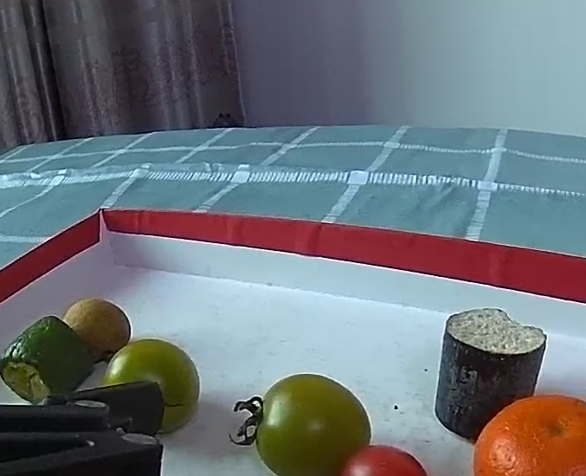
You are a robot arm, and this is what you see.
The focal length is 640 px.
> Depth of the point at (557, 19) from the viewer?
96.8 cm
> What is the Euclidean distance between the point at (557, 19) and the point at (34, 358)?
99.1 cm
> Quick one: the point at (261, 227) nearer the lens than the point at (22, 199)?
Yes
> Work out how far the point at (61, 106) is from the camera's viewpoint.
107.0 cm
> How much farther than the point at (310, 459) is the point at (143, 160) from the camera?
40.5 cm
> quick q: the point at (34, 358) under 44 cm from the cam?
Yes
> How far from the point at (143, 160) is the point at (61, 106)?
57.3 cm
